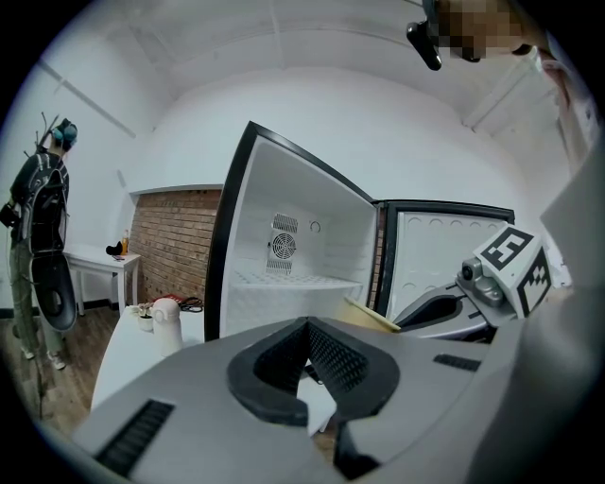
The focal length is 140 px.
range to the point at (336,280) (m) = 0.423
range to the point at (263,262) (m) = 0.419
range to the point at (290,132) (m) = 0.840
